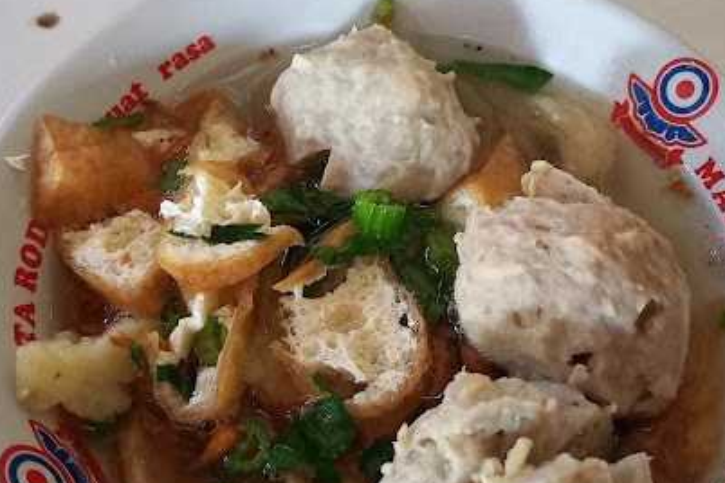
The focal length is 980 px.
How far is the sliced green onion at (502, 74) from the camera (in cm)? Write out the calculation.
Edges: (439, 65), (550, 81)
Physical span ≈ 2.8 cm
Span in the image = √((550 - 439)² + (81 - 65)²) = 112 px
Distance = focal length × physical span / span in the image = 980 × 2.8 / 112 = 24.5 cm
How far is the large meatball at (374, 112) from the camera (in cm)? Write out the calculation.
Edges: (275, 120), (475, 121)
Physical span ≈ 4.6 cm
Span in the image = √((475 - 275)² + (121 - 120)²) = 200 px
Distance = focal length × physical span / span in the image = 980 × 4.6 / 200 = 22.5 cm
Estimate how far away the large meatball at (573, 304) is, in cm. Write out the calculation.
Edges: (536, 162), (656, 413)
Physical span ≈ 5.6 cm
Span in the image = √((656 - 536)² + (413 - 162)²) = 278 px
Distance = focal length × physical span / span in the image = 980 × 5.6 / 278 = 19.7 cm
